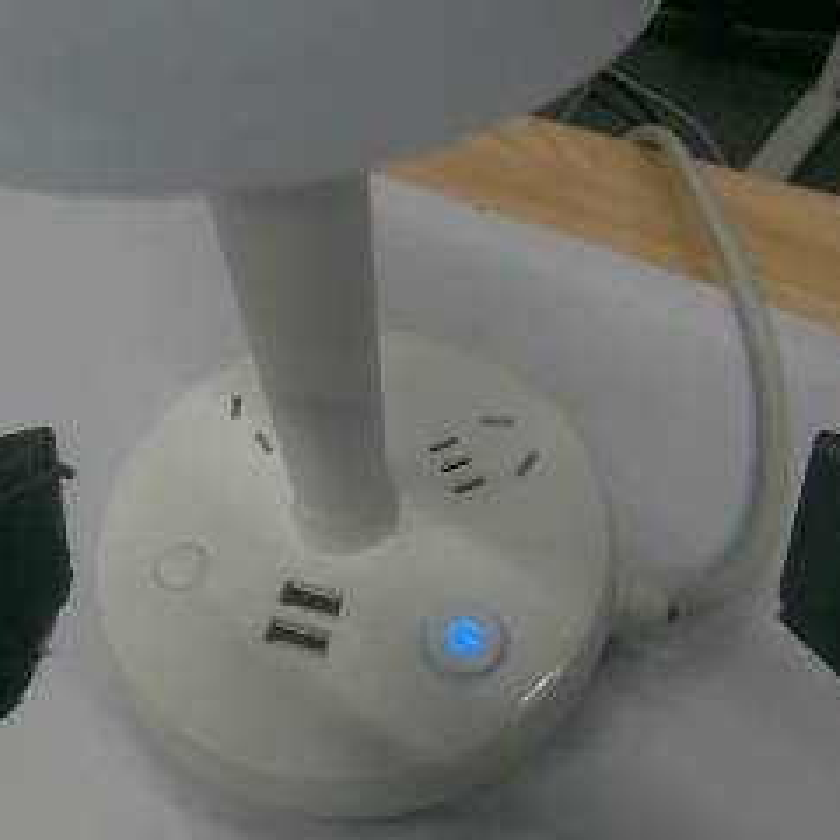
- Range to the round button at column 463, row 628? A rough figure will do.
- Approximately 15 cm.
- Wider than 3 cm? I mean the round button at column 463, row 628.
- no
